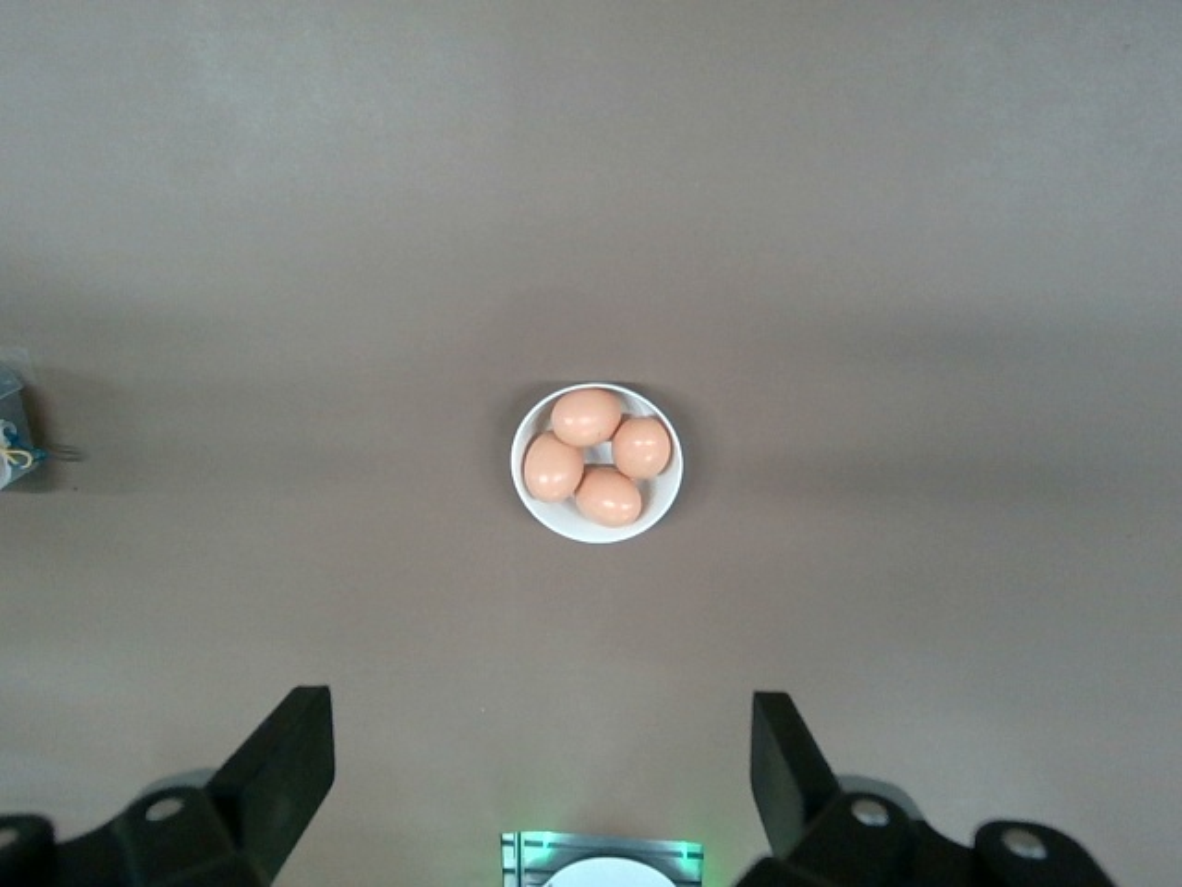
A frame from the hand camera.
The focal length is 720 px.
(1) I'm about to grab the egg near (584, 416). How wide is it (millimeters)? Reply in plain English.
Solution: Side to side, the width of the egg near (584, 416) is about 46 mm.
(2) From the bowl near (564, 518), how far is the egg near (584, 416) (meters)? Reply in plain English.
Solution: The Euclidean distance from the bowl near (564, 518) to the egg near (584, 416) measures 0.084 m.
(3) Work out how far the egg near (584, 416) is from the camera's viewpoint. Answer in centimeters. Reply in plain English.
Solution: The distance from the camera to the egg near (584, 416) is 47.9 cm.
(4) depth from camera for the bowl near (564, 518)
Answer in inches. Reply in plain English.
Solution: From where the picture was taken, the bowl near (564, 518) is about 20.5 in away.
